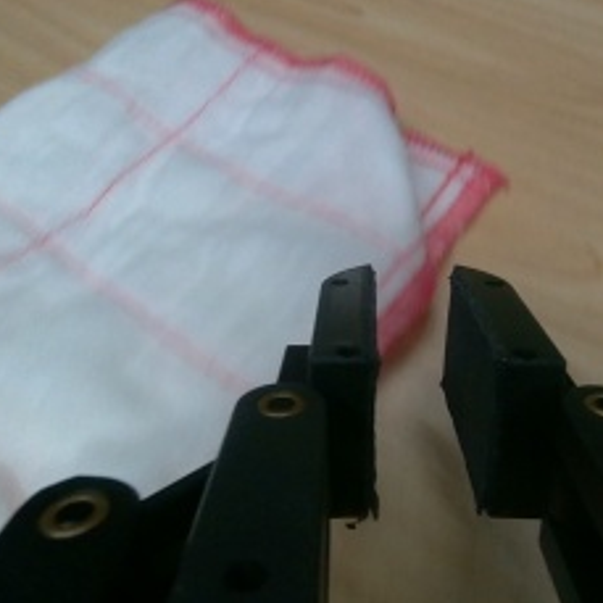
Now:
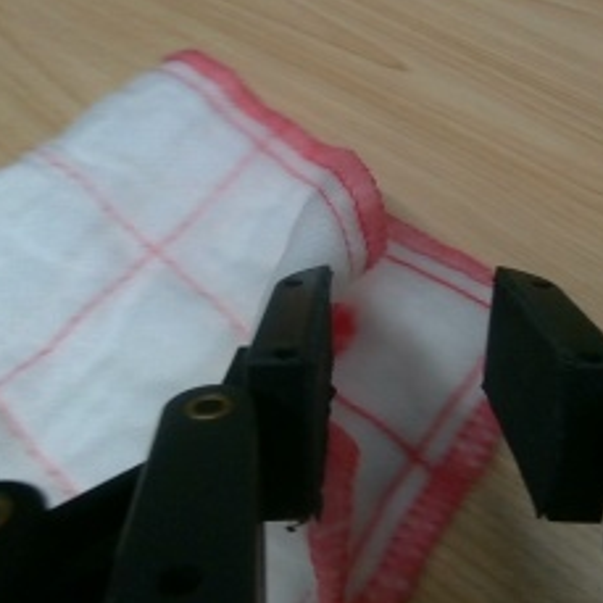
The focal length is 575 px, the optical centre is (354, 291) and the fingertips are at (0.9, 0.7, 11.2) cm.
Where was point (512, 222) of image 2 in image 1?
[451, 113]
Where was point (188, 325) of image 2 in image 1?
[203, 182]
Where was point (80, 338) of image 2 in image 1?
[117, 197]
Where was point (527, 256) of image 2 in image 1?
[465, 136]
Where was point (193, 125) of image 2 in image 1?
[195, 46]
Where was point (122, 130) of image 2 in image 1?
[138, 52]
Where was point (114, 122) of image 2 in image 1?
[132, 47]
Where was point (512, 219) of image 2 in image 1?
[451, 112]
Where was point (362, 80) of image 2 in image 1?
[328, 22]
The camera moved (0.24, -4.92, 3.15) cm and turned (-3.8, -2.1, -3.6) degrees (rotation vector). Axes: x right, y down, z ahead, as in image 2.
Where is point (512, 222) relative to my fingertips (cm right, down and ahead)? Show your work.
Same point in image 1: (451, 113)
Lens distortion: small
Without the rotation = (451, 113) rotated by (3.8, 2.1, 3.6) degrees = (488, 76)
Shift in y = 76 - 222 = -146 px
Pixels from centre = 76 - 291 = -215 px
Depth = (focal length * move down - pixels from centre * move ahead) / shift = (575 * (-4.92) - (-215) * 3.15) / (-146) = (-2829 - (-677.25)) / (-146) = -2151.75 / (-146) = 14.7 cm
Right of the camera = (x - centre x) * depth / focal length = (512 - 354) * 14.7 / 575 = 4.0 cm
Down from the camera = (y - centre y) * depth / focal length = (222 - 291) * 14.7 / 575 = -1.8 cm
Offset = (right, down, depth) - fingertips = (4.0, -1.8, 14.7) - (0.9, 0.7, 11.2) = (3.1, -2.5, 3.5) cm
Between the fingers? no
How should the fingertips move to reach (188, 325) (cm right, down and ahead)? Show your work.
Same point in image 1: (203, 182)
Lens distortion: small
Without the rotation = (203, 182) rotated by (3.8, 2.1, 3.6) degrees = (232, 134)
Shift in y = 134 - 325 = -191 px
Pixels from centre = 134 - 291 = -157 px
Depth = (focal length * move down - pixels from centre * move ahead) / shift = (575 * (-4.92) - (-157) * 3.15) / (-191) = (-2829 - (-494.55)) / (-191) = -2334.45 / (-191) = 12.2 cm
Right of the camera = (x - centre x) * depth / focal length = (188 - 354) * 12.2 / 575 = -3.5 cm
Down from the camera = (y - centre y) * depth / focal length = (325 - 291) * 12.2 / 575 = 0.7 cm
Offset = (right, down, depth) - fingertips = (-3.5, 0.7, 12.2) - (0.9, 0.7, 11.2) = (-4.4, 0.0, 1.0) cm
Between the fingers? maybe
